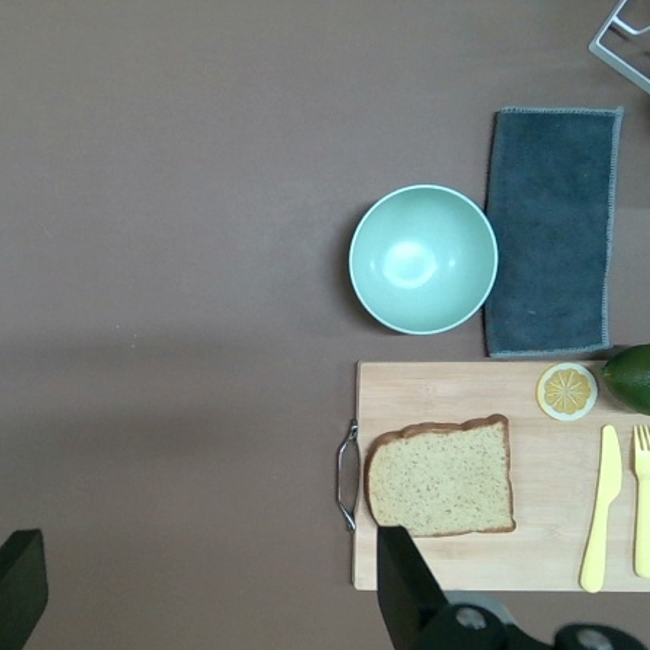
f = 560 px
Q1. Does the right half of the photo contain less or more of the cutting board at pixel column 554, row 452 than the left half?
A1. more

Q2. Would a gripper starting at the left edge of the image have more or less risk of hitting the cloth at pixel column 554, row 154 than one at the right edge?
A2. less

